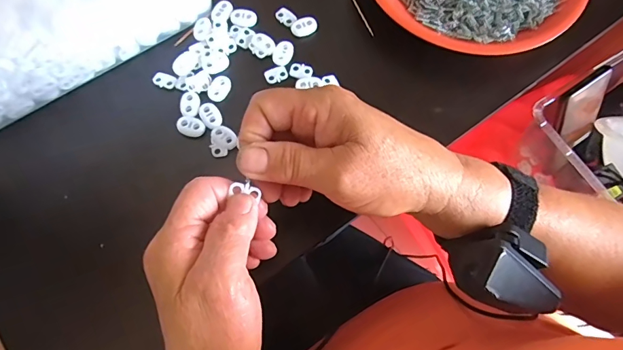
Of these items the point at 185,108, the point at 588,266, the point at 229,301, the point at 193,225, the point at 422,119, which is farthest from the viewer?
the point at 422,119

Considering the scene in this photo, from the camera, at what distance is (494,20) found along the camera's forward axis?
34.5 cm

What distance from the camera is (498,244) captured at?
21.5 centimetres

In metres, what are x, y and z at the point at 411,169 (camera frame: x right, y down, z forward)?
(0.054, -0.003, 0.219)

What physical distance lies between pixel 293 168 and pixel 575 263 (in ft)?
0.610

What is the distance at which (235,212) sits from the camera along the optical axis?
0.716ft

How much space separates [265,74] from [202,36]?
0.065 m

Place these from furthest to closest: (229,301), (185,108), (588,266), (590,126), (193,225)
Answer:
(590,126) → (185,108) → (588,266) → (193,225) → (229,301)

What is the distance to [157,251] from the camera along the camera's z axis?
0.655 feet

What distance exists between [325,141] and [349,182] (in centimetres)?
2.9

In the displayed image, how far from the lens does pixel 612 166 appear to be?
54.7cm

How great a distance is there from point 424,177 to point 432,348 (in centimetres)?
15.0

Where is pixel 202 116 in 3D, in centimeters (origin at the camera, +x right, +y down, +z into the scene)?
(-8.7, -4.7, 32.6)

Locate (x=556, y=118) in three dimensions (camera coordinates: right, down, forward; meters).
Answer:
(0.309, -0.071, 0.520)

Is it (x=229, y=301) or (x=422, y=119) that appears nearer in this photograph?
(x=229, y=301)

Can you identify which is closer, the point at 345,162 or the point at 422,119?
the point at 345,162

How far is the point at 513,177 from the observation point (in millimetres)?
250

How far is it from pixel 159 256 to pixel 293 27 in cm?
23.6

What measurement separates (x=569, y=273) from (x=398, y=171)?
0.456 feet

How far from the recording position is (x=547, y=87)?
68.2 centimetres

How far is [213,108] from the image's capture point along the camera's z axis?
0.329 meters

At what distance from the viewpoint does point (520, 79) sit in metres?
0.350
